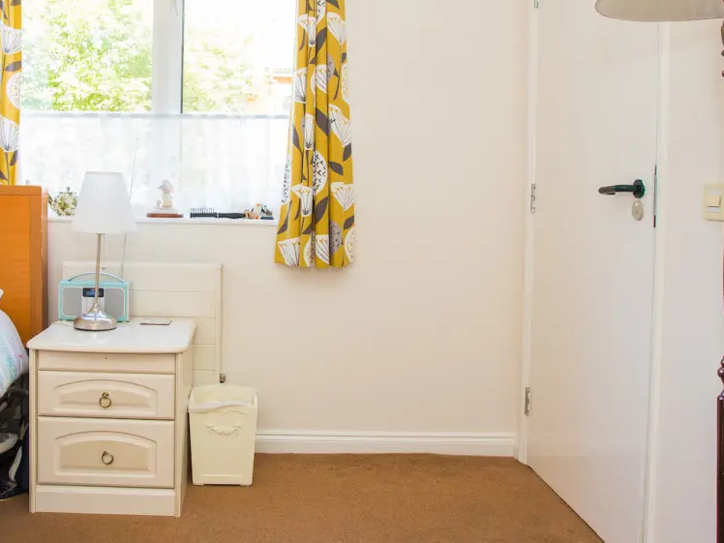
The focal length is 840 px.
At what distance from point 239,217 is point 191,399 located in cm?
77

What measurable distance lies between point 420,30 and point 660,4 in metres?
1.61

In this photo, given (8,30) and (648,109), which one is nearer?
(648,109)

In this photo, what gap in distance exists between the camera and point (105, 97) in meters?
3.19

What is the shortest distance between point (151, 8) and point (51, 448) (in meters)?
1.75

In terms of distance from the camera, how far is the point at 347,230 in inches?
124

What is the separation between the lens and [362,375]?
10.8 ft

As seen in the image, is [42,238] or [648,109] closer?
[648,109]

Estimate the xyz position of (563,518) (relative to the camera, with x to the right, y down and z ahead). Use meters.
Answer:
(0.61, 0.76, 2.71)

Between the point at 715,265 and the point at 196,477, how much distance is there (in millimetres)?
1697

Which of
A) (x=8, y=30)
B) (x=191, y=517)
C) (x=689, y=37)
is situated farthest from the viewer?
(x=8, y=30)

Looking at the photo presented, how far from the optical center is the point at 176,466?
2.51m

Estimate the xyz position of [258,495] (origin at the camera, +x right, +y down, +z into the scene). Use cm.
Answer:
(-34, 74, 275)

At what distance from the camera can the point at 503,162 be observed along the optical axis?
3.31 metres

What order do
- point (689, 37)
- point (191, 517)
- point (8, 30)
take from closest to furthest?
point (689, 37) < point (191, 517) < point (8, 30)

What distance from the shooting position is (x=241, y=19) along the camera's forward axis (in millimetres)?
3271

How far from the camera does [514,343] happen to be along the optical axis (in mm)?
3335

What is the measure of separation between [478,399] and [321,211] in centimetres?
95

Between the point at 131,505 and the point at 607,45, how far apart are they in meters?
1.93

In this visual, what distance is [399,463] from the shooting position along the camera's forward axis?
10.4ft

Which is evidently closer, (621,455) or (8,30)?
(621,455)

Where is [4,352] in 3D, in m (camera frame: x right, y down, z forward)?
(-1.11, 0.25, 2.49)

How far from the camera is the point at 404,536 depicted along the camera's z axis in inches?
97.1
